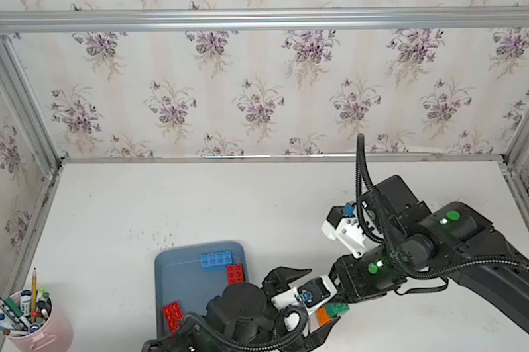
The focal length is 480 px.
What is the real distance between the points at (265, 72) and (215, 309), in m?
0.679
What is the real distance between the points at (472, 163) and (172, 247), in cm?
78.8
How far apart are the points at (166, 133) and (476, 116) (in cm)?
77.6
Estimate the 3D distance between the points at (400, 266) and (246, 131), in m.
0.721
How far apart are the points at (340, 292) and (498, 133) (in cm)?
73.6
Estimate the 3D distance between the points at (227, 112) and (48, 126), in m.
0.441
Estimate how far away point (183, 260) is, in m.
1.021
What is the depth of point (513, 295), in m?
0.502
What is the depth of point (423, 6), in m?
0.993
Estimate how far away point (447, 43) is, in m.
1.059
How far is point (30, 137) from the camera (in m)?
1.169
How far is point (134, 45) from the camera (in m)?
1.055
